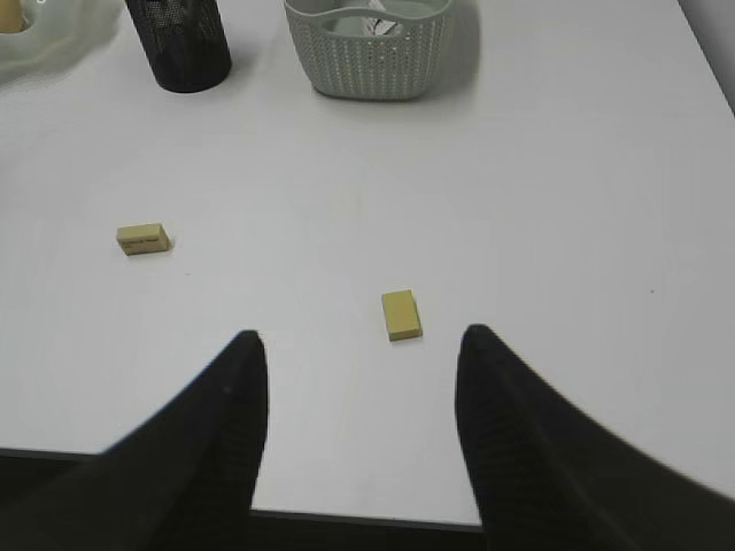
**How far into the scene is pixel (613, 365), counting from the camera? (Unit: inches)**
14.0 inches

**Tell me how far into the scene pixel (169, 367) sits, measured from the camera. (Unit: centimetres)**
36.9 centimetres

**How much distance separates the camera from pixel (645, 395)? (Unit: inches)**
13.5 inches

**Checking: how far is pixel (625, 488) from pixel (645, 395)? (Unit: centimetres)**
31.4 centimetres

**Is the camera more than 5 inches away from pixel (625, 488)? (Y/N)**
N

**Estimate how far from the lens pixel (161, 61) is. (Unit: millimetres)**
530 millimetres

